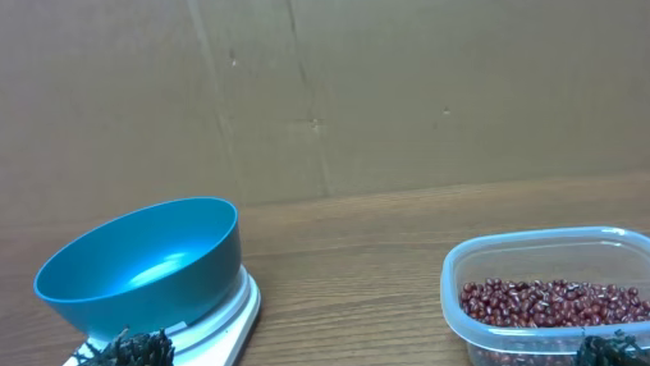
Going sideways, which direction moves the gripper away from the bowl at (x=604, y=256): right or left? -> left
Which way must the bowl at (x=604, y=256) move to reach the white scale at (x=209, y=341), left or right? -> left
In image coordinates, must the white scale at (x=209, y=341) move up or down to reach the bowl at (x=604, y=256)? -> up
